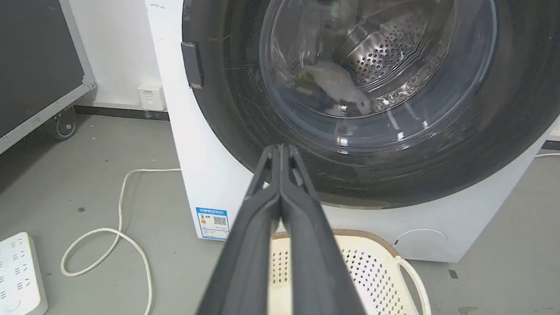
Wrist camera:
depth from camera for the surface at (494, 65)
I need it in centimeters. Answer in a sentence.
From the viewpoint of this photo, the surface at (494, 65) is 31.8 cm away.

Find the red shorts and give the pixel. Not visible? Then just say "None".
None

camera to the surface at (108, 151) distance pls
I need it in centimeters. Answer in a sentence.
The distance from the camera to the surface at (108, 151) is 98.6 cm.

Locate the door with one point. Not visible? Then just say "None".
(538, 82)

